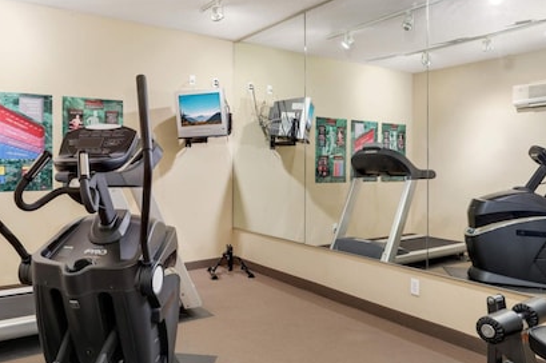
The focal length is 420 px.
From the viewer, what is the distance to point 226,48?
5270 mm

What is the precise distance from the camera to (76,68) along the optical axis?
4.10 metres

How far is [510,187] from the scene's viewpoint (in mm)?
3586

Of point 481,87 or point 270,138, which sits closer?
point 481,87

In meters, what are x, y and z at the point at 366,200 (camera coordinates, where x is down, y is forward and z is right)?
(0.19, 4.48, 0.95)

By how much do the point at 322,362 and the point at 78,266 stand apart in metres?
1.73

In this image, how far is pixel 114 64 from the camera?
435 centimetres

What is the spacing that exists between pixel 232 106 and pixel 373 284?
2795mm

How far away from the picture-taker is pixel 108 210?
78.8 inches

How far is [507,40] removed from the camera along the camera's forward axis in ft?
11.5

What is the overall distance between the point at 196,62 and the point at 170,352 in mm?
3644

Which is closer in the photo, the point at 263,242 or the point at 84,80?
the point at 84,80

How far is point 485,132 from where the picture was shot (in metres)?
3.75

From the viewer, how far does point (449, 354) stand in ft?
9.92

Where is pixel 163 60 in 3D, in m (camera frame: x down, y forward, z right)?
(-1.40, 4.70, -1.28)

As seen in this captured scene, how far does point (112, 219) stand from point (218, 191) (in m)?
3.17

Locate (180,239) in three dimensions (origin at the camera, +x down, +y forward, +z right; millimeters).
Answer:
(689, 4933, -1109)

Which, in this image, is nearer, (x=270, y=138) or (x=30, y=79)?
(x=30, y=79)

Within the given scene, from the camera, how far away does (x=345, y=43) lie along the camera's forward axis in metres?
4.70

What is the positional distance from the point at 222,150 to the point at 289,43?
151 centimetres

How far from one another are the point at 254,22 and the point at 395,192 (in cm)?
239
